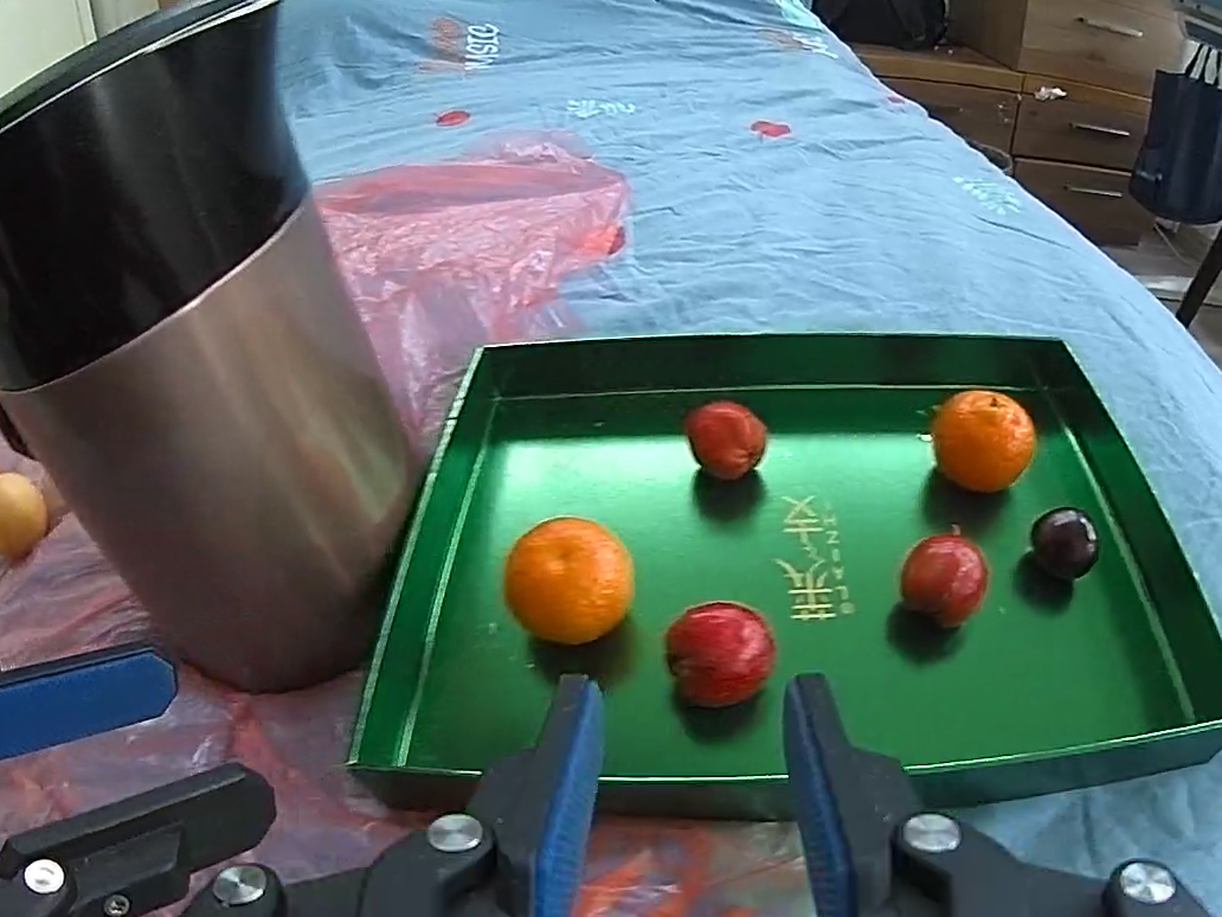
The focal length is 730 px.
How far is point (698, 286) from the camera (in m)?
0.419
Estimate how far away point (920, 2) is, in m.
1.299
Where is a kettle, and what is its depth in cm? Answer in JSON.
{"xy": [116, 243], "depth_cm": 13.5}
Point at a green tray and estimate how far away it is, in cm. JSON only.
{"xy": [1102, 681], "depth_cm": 23.8}
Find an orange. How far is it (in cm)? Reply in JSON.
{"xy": [570, 569], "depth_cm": 24.1}
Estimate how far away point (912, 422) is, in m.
0.338
